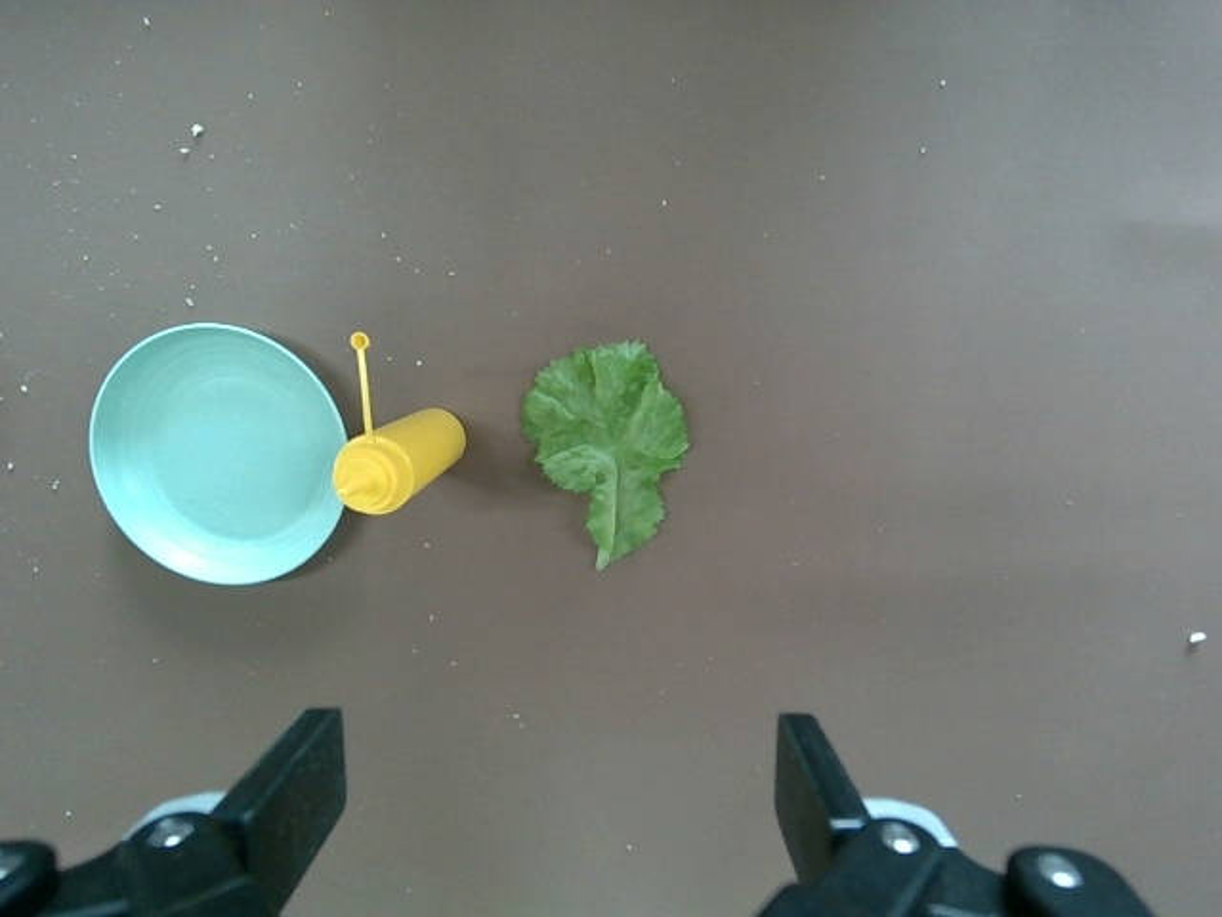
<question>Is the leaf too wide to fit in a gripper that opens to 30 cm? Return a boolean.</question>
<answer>false</answer>
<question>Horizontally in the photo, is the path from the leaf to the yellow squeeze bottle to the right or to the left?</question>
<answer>left</answer>
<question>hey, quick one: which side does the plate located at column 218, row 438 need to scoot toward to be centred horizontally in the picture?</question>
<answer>right</answer>
